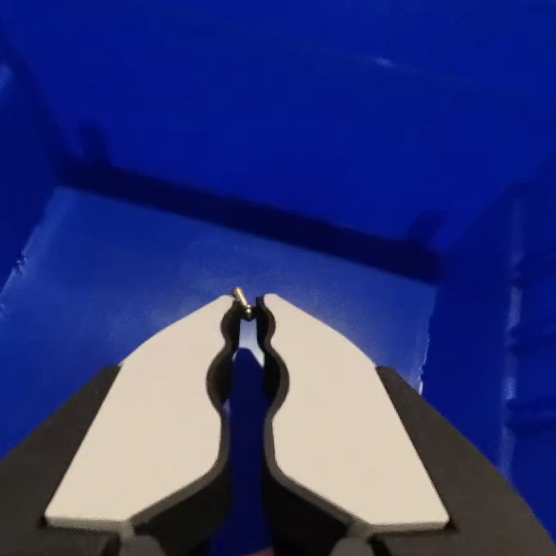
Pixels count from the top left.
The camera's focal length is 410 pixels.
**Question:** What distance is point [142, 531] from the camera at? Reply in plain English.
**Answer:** It's 5.7cm away.

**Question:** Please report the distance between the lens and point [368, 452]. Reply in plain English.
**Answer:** 7.2cm from the camera.

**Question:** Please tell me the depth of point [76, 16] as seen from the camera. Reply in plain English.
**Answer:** I'd say 14.6cm.

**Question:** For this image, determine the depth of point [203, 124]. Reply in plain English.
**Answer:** 17.0cm from the camera.

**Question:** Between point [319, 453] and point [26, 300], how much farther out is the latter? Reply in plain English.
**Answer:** The gap is 9.7cm.

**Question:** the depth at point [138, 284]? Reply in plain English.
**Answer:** Somewhere near 17.7cm.

